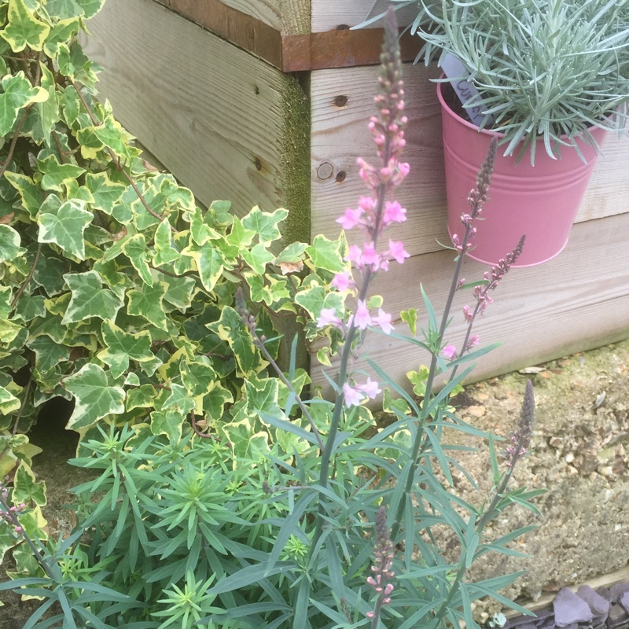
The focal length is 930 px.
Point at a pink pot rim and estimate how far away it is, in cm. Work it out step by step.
Pixel: (489, 130)
Edges: (442, 107), (599, 151)
Apparent size = √((599 - 442)² + (151 - 107)²) = 163 px
Actual size ≈ 14.4 cm
Distance from the camera = focal length × actual size / apparent size = 930 × 14.4 / 163 = 82.2 cm
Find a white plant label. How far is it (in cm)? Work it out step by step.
Pixel: (463, 86)
Edges: (446, 54), (481, 122)
Apparent size = √((481 - 446)² + (122 - 54)²) = 76 px
Actual size ≈ 6.7 cm
Distance from the camera = focal length × actual size / apparent size = 930 × 6.7 / 76 = 82.0 cm
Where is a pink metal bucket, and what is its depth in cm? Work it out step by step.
Pixel: (514, 192)
Edges: (443, 151), (571, 225)
Apparent size = √((571 - 443)² + (225 - 151)²) = 148 px
Actual size ≈ 13.4 cm
Distance from the camera = focal length × actual size / apparent size = 930 × 13.4 / 148 = 84.2 cm
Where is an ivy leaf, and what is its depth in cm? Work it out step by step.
Pixel: (93, 396)
Edges: (93, 364), (93, 423)
Apparent size = 423 - 364 = 59 px
Actual size ≈ 5.7 cm
Distance from the camera = focal length × actual size / apparent size = 930 × 5.7 / 59 = 89.8 cm
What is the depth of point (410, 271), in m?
1.00
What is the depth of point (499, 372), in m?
1.16
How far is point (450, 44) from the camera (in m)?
0.79
